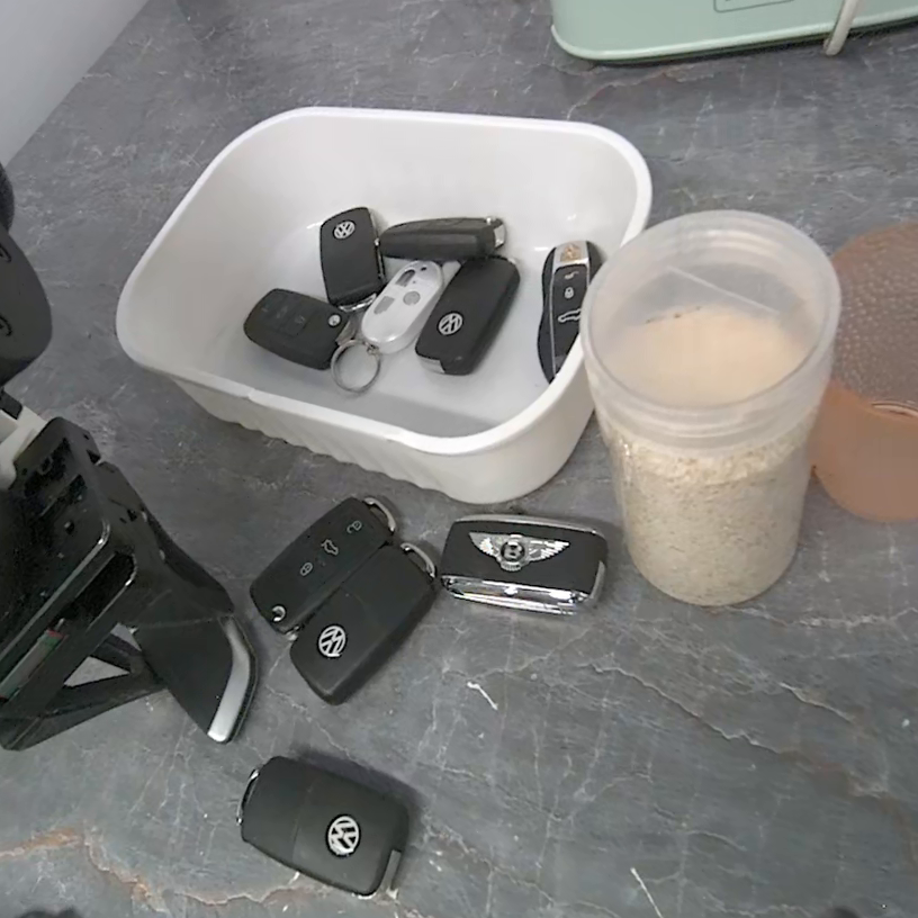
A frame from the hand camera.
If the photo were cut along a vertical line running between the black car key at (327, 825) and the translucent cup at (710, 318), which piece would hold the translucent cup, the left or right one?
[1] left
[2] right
2

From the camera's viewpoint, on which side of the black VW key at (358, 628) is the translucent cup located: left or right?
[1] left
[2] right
2

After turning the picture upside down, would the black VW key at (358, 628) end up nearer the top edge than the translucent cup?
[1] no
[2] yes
2

